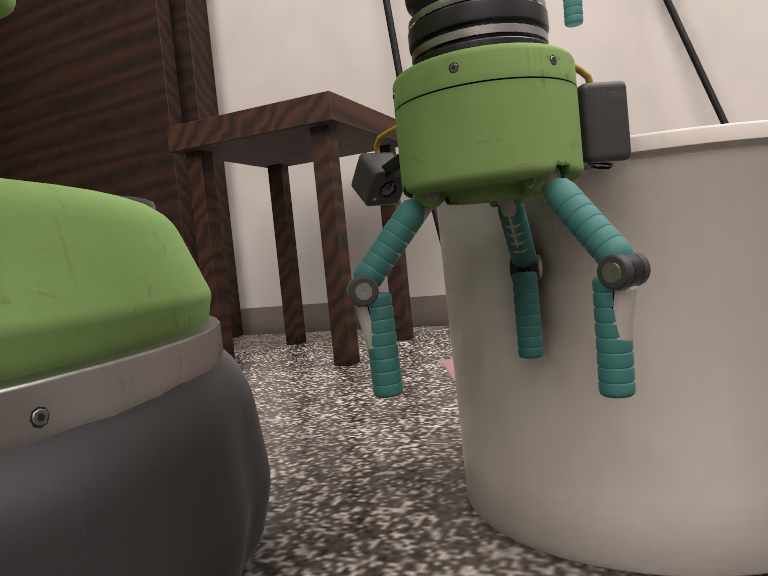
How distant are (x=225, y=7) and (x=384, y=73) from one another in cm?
53.7

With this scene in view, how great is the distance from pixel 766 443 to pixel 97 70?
6.188 ft

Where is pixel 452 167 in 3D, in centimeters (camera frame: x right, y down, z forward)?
(2.8, -4.9, 25.6)

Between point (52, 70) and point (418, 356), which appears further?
point (52, 70)

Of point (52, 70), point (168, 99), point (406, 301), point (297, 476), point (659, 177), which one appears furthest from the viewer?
point (52, 70)

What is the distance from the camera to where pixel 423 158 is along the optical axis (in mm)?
265

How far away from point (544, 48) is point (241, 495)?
0.242 m

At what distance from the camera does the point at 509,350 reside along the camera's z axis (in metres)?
0.382

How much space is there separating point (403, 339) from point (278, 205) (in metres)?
0.436

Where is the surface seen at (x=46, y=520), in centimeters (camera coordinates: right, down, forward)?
(-10.4, 7.2, 19.2)

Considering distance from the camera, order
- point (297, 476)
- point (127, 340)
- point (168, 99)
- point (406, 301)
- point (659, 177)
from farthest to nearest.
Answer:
point (168, 99) → point (406, 301) → point (297, 476) → point (659, 177) → point (127, 340)

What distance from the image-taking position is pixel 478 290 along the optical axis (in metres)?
0.400

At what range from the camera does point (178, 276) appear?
31.5 cm

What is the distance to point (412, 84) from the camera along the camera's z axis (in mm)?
265

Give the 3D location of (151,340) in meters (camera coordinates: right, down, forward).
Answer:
(-0.103, 0.023, 0.276)

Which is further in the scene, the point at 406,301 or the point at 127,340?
the point at 406,301

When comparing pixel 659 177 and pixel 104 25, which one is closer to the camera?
pixel 659 177

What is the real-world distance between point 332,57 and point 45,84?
89.4cm

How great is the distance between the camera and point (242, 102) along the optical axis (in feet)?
5.756

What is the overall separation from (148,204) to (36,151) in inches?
68.81

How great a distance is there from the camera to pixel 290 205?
4.888 ft

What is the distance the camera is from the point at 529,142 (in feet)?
0.821

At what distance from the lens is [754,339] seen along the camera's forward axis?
0.326m
